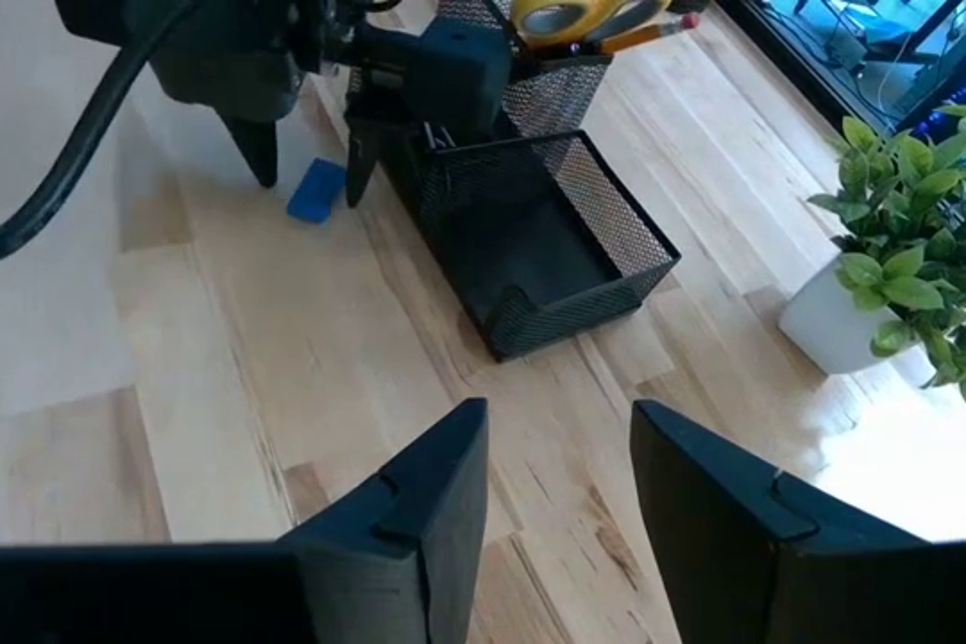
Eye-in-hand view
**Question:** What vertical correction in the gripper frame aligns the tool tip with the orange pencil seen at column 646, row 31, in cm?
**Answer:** It's 9.1 centimeters up in the gripper's frame.

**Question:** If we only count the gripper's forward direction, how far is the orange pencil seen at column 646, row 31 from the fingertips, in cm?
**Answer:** Estimated 22.1 centimeters.

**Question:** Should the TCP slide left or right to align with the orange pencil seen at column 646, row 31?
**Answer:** Right for the orange pencil seen at column 646, row 31.

